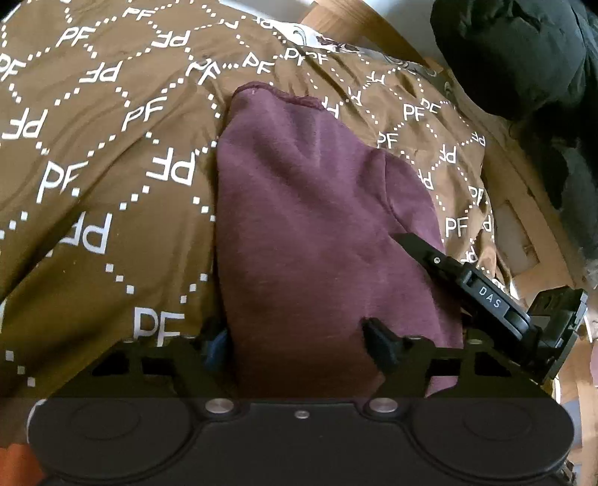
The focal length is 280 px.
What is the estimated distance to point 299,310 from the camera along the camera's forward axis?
14.2 centimetres

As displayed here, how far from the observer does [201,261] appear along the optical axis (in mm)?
160

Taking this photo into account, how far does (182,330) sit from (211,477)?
0.113 metres

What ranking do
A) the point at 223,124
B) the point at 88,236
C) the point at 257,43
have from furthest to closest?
the point at 257,43 > the point at 223,124 > the point at 88,236

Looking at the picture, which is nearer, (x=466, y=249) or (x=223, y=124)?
(x=223, y=124)

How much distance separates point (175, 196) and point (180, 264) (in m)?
0.044

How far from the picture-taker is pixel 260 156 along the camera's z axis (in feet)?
0.599

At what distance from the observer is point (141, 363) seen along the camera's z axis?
0.075 m

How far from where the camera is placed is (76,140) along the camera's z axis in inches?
4.82

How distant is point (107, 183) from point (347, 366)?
17.0 cm

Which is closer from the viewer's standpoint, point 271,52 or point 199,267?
point 199,267

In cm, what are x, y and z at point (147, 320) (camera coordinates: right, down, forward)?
(-8.1, 3.3, 12.7)

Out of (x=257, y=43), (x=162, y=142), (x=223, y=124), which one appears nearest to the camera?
(x=162, y=142)

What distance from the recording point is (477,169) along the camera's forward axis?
0.353 meters

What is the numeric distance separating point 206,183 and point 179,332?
0.326 feet

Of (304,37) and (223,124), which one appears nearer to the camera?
(223,124)

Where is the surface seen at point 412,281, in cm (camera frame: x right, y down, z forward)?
(7.2, 1.7, 17.2)

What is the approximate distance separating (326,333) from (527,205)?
52.7 cm

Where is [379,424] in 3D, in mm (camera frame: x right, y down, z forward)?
(17, 37, 52)

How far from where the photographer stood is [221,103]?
200 millimetres

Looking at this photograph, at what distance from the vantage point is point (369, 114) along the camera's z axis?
0.313m

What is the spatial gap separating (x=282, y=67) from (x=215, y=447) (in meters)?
0.311

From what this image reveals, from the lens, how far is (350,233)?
0.571 feet
